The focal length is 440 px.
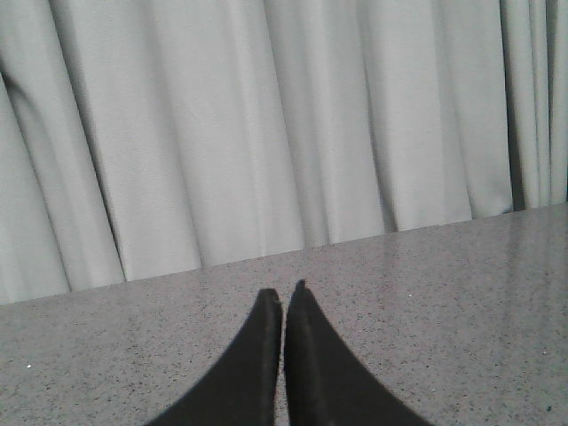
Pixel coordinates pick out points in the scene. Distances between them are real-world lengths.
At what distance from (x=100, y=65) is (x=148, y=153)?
120 mm

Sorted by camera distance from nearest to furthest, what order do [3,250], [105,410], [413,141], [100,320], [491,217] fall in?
1. [105,410]
2. [100,320]
3. [3,250]
4. [413,141]
5. [491,217]

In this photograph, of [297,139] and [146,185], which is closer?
[146,185]

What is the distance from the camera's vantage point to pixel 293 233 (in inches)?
25.94

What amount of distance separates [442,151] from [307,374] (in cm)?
65.6

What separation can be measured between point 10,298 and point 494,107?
0.777 meters

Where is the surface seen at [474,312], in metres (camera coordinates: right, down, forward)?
(0.193, 0.119, 0.448)

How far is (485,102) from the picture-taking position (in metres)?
0.724

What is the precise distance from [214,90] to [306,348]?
0.563 m

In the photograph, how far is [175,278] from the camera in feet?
1.996

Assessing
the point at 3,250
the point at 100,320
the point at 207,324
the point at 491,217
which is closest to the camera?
the point at 207,324

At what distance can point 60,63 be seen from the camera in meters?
0.535

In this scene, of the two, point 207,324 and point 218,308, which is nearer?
point 207,324

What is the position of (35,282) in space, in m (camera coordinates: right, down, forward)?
(-0.329, 0.116, 0.585)

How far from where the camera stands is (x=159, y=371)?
0.406 meters

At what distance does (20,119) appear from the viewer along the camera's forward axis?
0.554m

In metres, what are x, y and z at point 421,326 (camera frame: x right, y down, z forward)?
(0.135, 0.129, 0.435)

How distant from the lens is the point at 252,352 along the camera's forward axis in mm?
81

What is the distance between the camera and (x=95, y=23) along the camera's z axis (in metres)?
0.532

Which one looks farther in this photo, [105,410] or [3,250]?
[3,250]

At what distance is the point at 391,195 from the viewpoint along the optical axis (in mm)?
704

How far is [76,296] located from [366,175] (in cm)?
44.2

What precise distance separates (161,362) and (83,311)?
0.174 m
